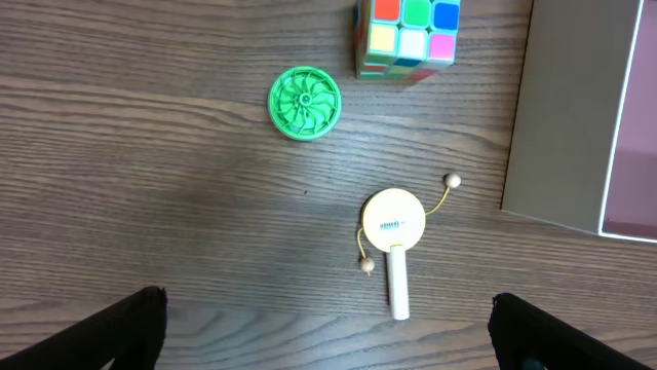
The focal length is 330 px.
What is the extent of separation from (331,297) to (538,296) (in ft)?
0.602

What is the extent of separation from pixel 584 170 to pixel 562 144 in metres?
0.027

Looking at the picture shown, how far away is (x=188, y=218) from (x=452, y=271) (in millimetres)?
218

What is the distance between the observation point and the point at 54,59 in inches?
9.27

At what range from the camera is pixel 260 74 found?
25.1cm

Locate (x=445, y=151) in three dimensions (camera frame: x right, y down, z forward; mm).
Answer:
(93, -28, 270)

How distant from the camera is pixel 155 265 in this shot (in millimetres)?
254

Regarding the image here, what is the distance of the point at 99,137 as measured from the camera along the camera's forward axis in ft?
0.796

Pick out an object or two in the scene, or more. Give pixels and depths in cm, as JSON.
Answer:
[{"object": "yellow rattle drum", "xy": [395, 222], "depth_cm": 26.1}, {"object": "green disc", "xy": [306, 101], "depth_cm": 23.3}, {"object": "colour cube", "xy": [412, 37], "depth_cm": 20.3}]

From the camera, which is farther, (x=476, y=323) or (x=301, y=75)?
(x=476, y=323)

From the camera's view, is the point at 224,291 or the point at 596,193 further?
the point at 224,291

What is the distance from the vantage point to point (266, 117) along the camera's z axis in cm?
25.4

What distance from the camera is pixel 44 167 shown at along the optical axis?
240 mm

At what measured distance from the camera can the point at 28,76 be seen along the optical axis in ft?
0.769

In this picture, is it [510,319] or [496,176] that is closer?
[510,319]

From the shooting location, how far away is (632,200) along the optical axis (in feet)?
0.950

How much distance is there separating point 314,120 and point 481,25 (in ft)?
0.522

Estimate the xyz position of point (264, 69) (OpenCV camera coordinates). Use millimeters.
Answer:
(-50, -88, 250)
